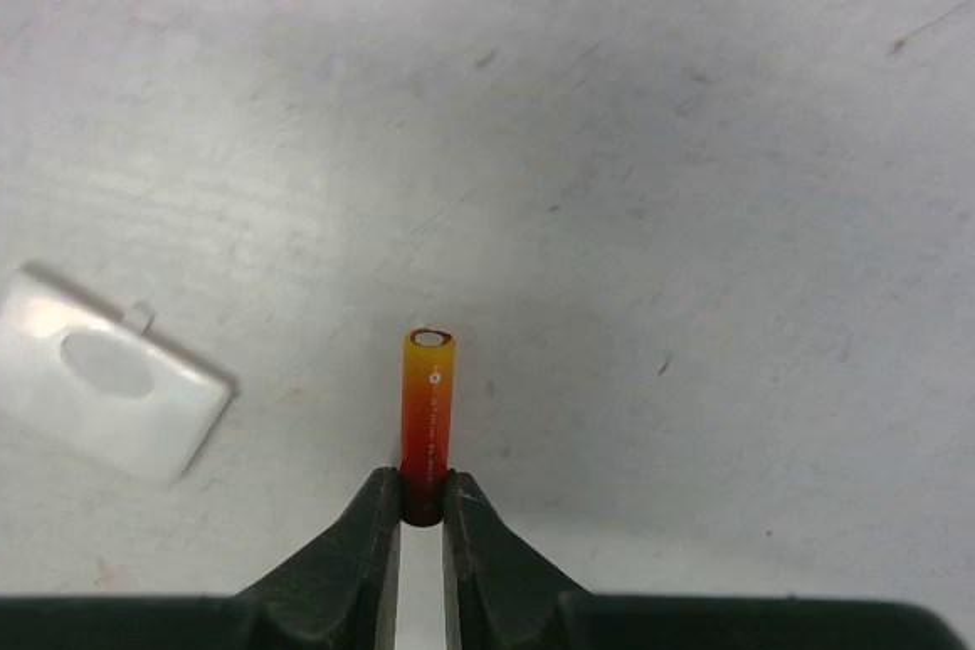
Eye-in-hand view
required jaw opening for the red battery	1 cm
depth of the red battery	13 cm
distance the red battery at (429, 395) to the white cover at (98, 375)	7 cm
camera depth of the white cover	14 cm
